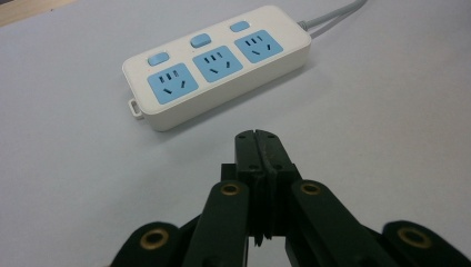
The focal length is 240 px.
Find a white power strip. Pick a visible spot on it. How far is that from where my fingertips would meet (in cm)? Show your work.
Where the fingertips would meet: at (256, 149), depth ≈ 11.4 cm
White power strip: at (197, 71), depth ≈ 20.6 cm
Ahead = object depth - fingertip depth = 20.6 - 11.4 = 9.2 cm
Right of the fingertips ≈ -4.2 cm
Down from the fingertips ≈ -6.0 cm
Total distance = √(ahead² + right² + down²) = √(9.2² + (-4.2)² + (-6.0)²) = 11.8 cm
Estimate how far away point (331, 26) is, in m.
0.278
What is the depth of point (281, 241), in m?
0.167
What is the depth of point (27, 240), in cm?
16.9
